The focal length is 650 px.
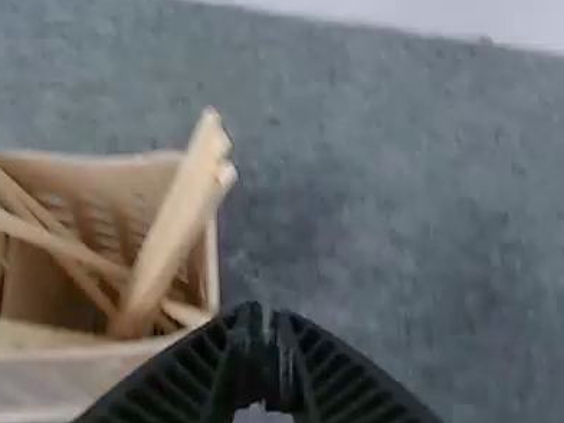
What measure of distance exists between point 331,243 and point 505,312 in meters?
0.114

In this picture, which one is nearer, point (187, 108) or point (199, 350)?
point (199, 350)

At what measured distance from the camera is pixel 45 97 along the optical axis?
1.450 ft

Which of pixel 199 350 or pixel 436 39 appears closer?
pixel 199 350

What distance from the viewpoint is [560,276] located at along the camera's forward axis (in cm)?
40.9

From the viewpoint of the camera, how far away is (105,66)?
45.5 centimetres

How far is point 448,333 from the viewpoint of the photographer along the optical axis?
38.8 centimetres

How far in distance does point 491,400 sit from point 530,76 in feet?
0.787

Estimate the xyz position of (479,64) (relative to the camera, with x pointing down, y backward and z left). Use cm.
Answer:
(-10.8, -47.8, -14.5)

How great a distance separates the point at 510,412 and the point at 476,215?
124 millimetres

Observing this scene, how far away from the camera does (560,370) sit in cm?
38.3

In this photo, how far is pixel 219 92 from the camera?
0.451 metres

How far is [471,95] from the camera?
464 mm

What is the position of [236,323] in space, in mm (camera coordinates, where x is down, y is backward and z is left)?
(21, -125, 9)

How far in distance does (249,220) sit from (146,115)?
104 millimetres

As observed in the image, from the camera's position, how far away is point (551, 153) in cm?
44.9
